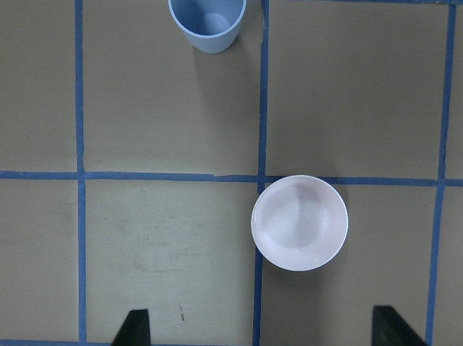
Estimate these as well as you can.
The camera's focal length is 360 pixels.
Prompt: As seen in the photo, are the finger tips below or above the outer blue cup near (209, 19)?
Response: The finger tips appear below the outer blue cup near (209, 19) in the photo.

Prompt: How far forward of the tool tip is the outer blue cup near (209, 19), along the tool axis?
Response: The along-axis distance from the fingertips to the outer blue cup near (209, 19) works out to 331 mm.

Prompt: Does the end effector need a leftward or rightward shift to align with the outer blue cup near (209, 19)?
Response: With the gripper as reference, the outer blue cup near (209, 19) sits to the left.

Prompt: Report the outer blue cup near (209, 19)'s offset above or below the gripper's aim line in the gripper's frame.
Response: The TCP, moving up or down in the gripper's frame to center on the outer blue cup near (209, 19), needs to go 237 mm up.

